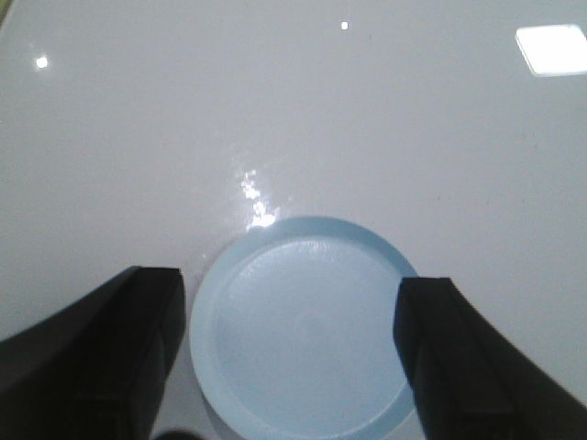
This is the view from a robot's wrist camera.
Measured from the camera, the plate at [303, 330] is 36.4 centimeters away.
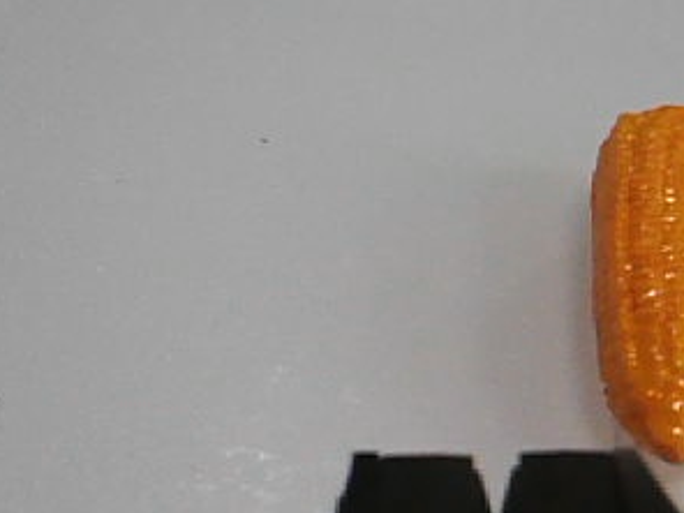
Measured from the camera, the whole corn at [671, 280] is 30.2 centimeters away.
